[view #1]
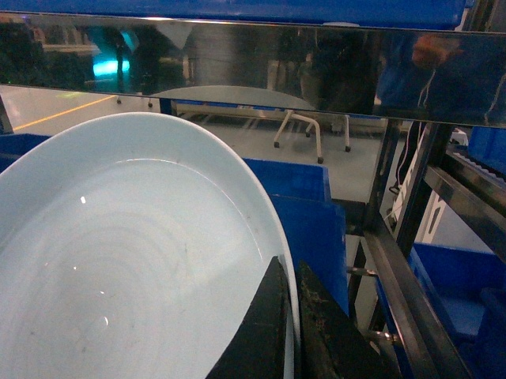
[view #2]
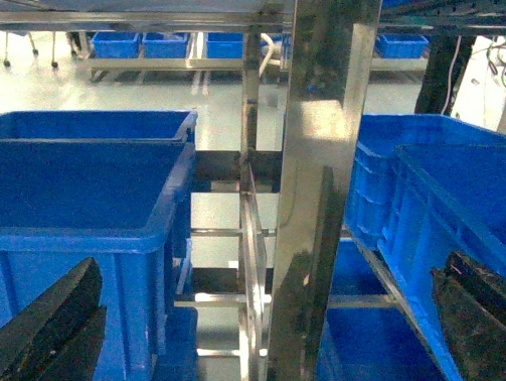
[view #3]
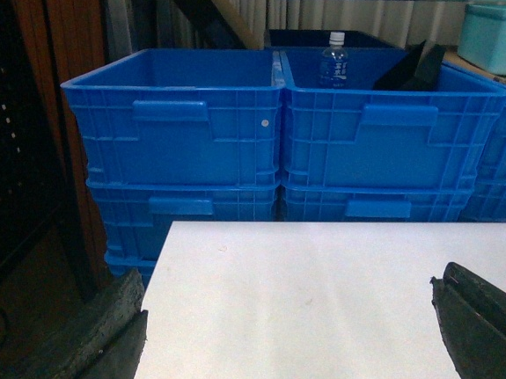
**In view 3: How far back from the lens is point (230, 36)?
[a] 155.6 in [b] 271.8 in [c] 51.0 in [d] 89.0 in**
[c] 51.0 in

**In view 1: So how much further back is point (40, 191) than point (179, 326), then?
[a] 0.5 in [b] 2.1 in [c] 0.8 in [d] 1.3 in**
[d] 1.3 in

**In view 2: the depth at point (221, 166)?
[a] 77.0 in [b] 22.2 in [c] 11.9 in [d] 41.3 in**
[d] 41.3 in

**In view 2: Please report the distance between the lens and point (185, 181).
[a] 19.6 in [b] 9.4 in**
[a] 19.6 in

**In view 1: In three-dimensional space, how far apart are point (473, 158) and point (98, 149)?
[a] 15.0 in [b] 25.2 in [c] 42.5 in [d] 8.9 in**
[c] 42.5 in

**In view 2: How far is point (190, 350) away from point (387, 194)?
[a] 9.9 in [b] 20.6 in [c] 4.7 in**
[b] 20.6 in

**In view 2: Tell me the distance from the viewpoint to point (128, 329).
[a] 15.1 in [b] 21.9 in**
[a] 15.1 in

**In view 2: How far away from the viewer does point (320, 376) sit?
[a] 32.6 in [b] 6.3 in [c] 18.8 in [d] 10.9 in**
[a] 32.6 in

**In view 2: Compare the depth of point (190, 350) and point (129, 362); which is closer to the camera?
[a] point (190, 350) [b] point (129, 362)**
[b] point (129, 362)

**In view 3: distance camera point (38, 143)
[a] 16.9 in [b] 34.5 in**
[b] 34.5 in

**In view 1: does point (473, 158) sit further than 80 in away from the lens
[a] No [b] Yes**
[a] No

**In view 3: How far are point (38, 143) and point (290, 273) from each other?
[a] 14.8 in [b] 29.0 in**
[b] 29.0 in

